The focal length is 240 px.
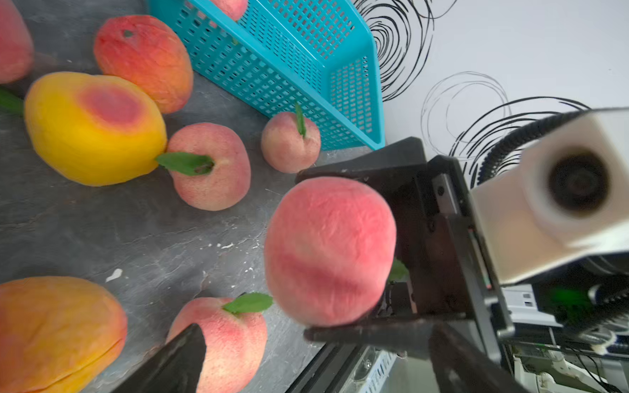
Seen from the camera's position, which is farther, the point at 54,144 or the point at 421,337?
the point at 54,144

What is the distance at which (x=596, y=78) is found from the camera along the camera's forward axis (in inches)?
17.88

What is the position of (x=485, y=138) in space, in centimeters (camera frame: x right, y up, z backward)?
(42.0, 13.4, -58.0)

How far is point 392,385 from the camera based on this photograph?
42.0 centimetres

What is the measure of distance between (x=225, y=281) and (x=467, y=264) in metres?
0.227

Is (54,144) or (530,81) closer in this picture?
(54,144)

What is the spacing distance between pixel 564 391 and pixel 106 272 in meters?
1.500

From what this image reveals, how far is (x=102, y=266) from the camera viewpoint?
7.48 inches

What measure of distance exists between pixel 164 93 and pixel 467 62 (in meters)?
0.656

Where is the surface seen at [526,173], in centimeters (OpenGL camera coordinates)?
(8.7, 0.9, -9.6)

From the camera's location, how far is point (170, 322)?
8.41 inches

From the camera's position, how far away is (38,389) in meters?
0.118

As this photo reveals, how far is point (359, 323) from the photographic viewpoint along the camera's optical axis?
112 millimetres

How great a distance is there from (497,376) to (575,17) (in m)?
0.703

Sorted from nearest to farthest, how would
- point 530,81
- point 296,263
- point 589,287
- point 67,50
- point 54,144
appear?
1. point 296,263
2. point 54,144
3. point 589,287
4. point 67,50
5. point 530,81

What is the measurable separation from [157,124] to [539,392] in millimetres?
1526

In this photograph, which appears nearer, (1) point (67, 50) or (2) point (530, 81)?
(1) point (67, 50)

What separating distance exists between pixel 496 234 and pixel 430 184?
4.7 cm

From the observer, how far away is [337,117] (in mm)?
301

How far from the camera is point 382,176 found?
0.151 m

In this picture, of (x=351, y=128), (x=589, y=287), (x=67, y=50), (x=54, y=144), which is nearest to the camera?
(x=54, y=144)

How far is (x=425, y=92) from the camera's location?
0.642 meters

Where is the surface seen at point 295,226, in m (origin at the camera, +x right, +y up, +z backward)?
(-0.009, -0.013, -0.111)
